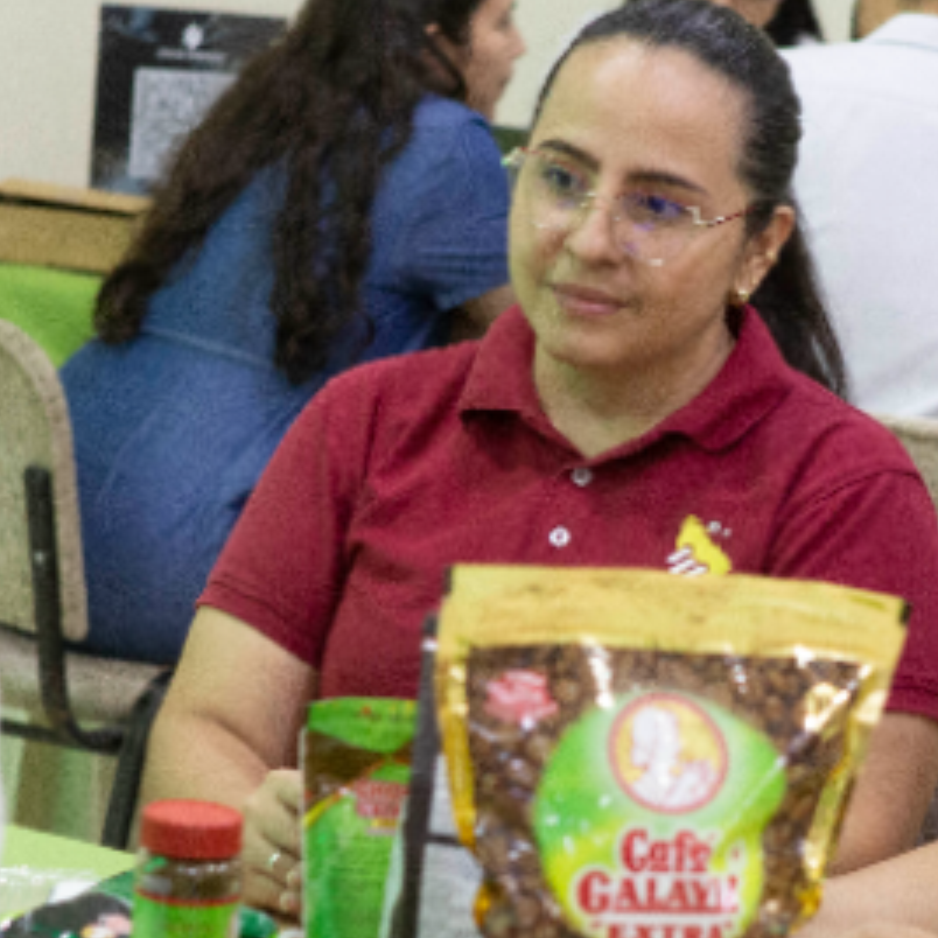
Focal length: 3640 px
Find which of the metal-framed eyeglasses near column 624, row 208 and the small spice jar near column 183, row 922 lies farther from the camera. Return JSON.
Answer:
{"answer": "metal-framed eyeglasses"}
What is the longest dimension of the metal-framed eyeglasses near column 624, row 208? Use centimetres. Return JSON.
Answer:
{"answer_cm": 16.0}
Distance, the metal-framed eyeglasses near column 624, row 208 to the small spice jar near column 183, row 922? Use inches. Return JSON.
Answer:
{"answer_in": 27.1}
